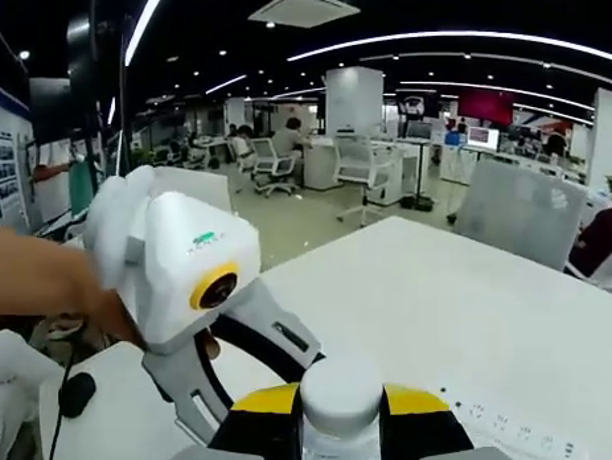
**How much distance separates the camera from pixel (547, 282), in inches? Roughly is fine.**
I'd estimate 21 in.

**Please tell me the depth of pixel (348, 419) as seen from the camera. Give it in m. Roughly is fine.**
About 0.08 m from the camera.

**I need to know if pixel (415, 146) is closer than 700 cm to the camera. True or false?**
true

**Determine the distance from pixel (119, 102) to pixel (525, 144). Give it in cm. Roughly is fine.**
Around 613 cm.

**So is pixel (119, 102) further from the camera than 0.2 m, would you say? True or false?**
true

